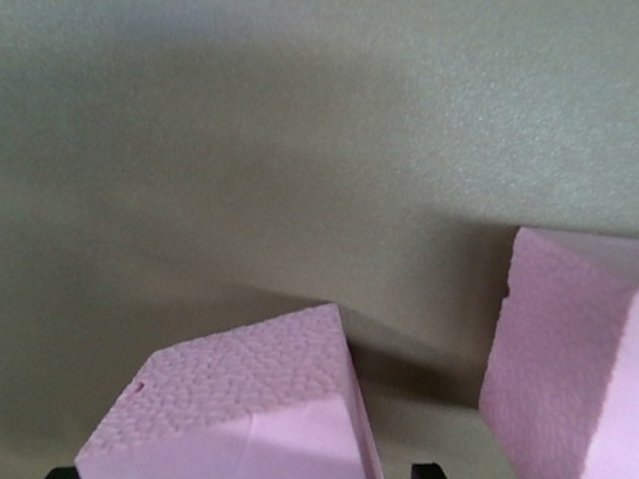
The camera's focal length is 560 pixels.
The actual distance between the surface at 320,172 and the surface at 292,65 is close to 3 cm.
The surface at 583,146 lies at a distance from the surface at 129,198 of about 13 cm.
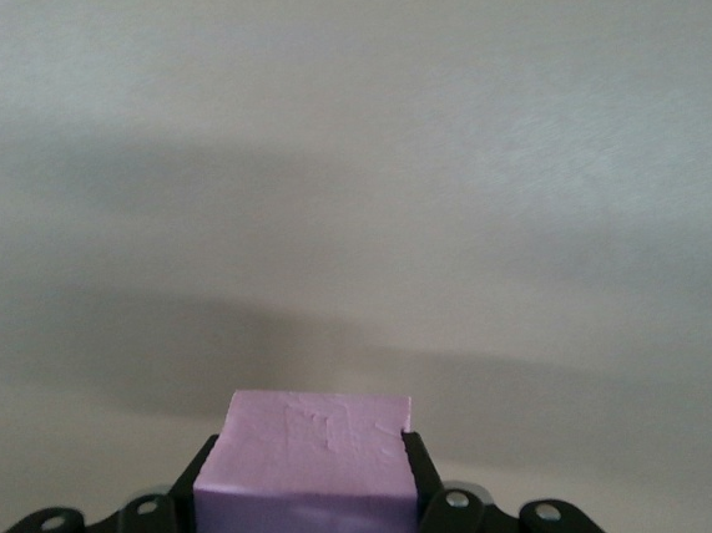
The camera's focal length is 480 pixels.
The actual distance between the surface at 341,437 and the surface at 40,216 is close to 22 cm.
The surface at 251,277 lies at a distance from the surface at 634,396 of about 22 cm.
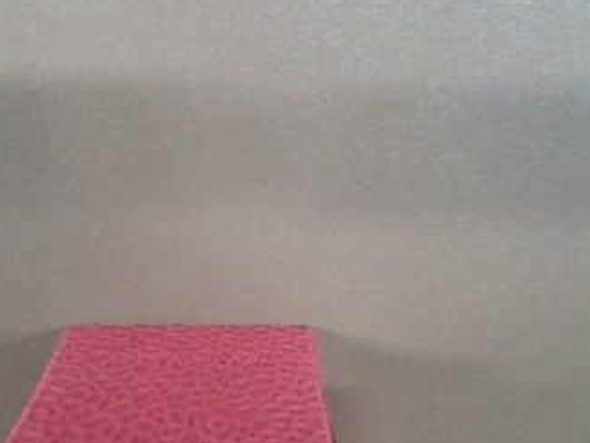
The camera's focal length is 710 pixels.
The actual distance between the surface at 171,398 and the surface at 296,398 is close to 2 cm.
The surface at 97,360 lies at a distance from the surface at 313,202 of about 6 cm.
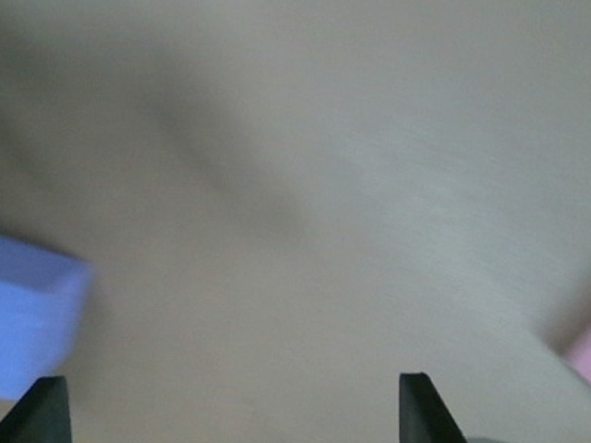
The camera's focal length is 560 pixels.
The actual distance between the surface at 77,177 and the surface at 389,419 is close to 23 cm.
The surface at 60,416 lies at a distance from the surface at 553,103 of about 29 cm.
